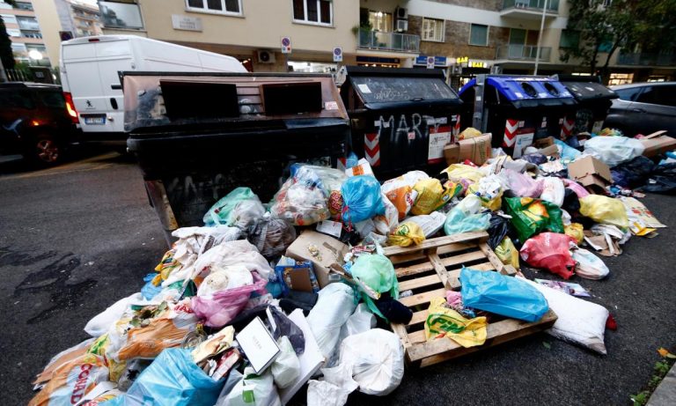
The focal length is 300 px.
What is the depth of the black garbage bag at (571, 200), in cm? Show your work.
Edges: (570, 189), (570, 215)
Physical size ≈ 27.3 cm
Apparent size = 215 − 189 = 26 px
Depth = focal length × physical size ÷ apparent size = 300 × 27.3 ÷ 26 = 315.0 cm
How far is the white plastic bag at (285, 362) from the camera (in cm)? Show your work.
Edges: (278, 339), (292, 384)
Physical size ≈ 21.0 cm
Apparent size = √((292 − 278)² + (384 − 339)²) = 47 px
Depth = focal length × physical size ÷ apparent size = 300 × 21.0 ÷ 47 = 134.0 cm
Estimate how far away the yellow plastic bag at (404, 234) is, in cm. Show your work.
Edges: (388, 237), (425, 237)
Physical size ≈ 30.2 cm
Apparent size = 425 − 388 = 37 px
Depth = focal length × physical size ÷ apparent size = 300 × 30.2 ÷ 37 = 244.9 cm
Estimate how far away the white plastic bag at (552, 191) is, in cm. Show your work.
Edges: (556, 177), (557, 206)
Physical size ≈ 30.2 cm
Apparent size = √((557 − 556)² + (206 − 177)²) = 29 px
Depth = focal length × physical size ÷ apparent size = 300 × 30.2 ÷ 29 = 312.4 cm
